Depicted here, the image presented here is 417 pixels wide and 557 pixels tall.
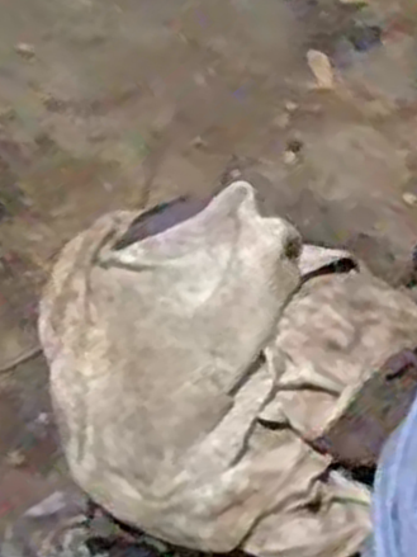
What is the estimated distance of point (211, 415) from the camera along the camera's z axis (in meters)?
0.772

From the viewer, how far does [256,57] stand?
113.9cm

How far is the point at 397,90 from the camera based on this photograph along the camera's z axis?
1.094 metres

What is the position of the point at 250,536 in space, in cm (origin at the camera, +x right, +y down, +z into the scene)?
(3.3, 19.4, 75.3)

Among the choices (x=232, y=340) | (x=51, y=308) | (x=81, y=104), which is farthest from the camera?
(x=81, y=104)

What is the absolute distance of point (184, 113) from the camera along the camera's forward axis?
112.4 cm

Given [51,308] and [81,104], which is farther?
[81,104]

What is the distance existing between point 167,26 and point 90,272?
15.79 inches

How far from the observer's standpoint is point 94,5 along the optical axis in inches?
48.62

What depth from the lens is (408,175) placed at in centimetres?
101.1

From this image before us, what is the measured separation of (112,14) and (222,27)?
0.479ft

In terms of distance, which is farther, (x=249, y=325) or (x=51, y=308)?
(x=51, y=308)

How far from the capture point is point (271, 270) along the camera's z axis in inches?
32.52

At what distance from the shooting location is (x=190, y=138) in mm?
1102

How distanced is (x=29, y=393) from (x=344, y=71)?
499 millimetres

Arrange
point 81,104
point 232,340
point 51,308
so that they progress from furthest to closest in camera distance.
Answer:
point 81,104
point 51,308
point 232,340

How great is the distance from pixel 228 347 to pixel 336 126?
36.5 centimetres

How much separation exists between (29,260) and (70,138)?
171mm

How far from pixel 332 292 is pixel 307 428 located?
0.119 meters

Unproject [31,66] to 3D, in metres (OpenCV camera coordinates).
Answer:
(-0.210, -0.253, 1.182)

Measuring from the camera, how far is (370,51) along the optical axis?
1.127 meters

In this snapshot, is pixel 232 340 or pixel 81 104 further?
pixel 81 104

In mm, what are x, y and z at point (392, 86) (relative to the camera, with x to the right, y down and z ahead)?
(210, -219, 1098)
